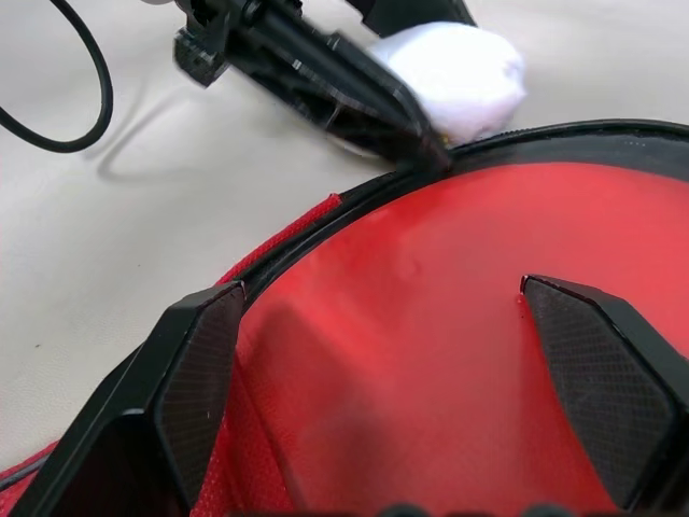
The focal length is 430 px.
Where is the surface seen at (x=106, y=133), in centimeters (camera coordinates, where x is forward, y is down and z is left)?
(19.0, -5.7, 10.5)

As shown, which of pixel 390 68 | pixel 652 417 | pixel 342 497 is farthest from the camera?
pixel 390 68

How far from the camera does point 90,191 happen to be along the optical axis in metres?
0.17

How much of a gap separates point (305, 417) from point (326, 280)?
0.122ft

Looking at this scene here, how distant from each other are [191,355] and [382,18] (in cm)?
15.5

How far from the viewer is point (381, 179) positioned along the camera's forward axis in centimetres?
13.8

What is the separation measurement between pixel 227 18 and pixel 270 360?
0.10 meters

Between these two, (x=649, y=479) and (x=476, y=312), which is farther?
(x=476, y=312)

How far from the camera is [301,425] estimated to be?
0.310ft

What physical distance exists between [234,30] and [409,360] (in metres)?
0.11

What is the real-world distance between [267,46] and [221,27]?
1.7 cm

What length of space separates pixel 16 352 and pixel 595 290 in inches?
6.18

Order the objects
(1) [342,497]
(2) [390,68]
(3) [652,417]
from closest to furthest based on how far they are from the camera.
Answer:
(3) [652,417]
(1) [342,497]
(2) [390,68]

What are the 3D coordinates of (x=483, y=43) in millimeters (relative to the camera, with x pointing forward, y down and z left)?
(138, -71, -48)

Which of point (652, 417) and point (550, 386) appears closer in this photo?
point (652, 417)

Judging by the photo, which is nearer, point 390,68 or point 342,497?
point 342,497

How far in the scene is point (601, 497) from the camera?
0.256 ft

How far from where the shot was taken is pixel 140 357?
0.07 meters

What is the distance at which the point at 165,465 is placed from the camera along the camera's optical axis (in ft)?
0.20

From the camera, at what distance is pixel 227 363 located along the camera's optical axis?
8.8 cm

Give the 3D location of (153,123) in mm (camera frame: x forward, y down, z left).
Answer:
(189, -61, 83)

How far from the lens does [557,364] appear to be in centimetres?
8.7

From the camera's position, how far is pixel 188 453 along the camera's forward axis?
0.217 feet
